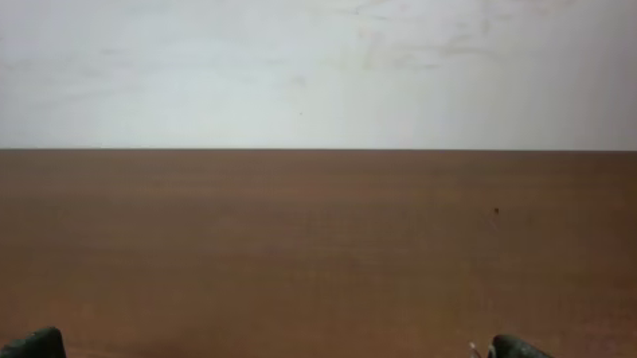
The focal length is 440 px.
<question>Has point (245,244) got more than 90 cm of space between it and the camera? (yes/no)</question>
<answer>No</answer>
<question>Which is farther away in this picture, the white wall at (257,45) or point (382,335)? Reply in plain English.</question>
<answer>The more distant is the white wall at (257,45).</answer>
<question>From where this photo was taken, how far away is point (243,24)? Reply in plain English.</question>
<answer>57.6 cm or so.</answer>
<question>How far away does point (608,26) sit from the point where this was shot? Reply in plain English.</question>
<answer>Depth: 55.4 cm.</answer>
